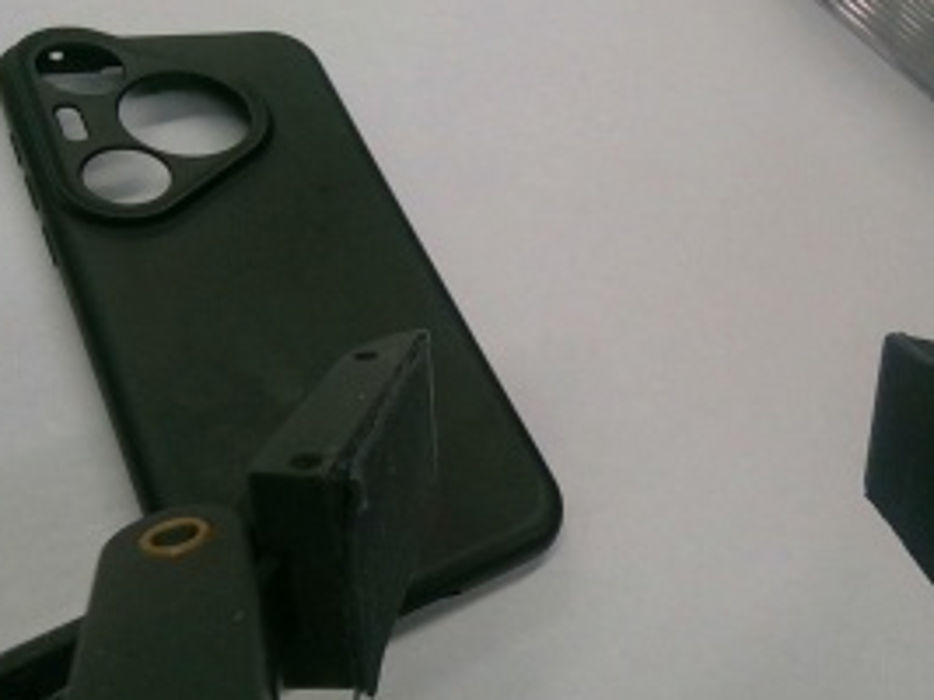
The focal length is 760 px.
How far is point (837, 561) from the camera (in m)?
0.199
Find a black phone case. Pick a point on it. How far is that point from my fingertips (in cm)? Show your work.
Where the fingertips would meet: at (645, 391), depth ≈ 11.2 cm
Black phone case: at (239, 278), depth ≈ 16.9 cm
Ahead = object depth − fingertip depth = 16.9 − 11.2 = 5.7 cm
Right of the fingertips ≈ -8.5 cm
Down from the fingertips ≈ -2.4 cm
Distance = √(ahead² + right² + down²) = √(5.7² + (-8.5)² + (-2.4)²) = 10.5 cm
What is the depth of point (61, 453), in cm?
14.7
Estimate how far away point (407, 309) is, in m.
0.180
